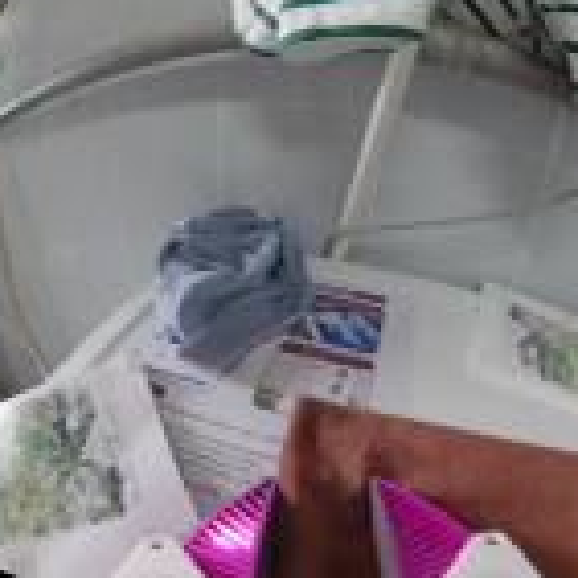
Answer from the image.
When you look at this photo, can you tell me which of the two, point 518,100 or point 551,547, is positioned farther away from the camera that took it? Point 518,100.
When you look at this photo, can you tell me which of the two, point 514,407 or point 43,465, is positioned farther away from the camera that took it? Point 514,407.
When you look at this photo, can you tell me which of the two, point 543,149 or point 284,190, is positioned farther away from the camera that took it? Point 284,190.
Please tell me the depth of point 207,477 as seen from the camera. ~19 cm.
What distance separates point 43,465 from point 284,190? ~39 cm.
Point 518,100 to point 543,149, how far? ~6 cm.
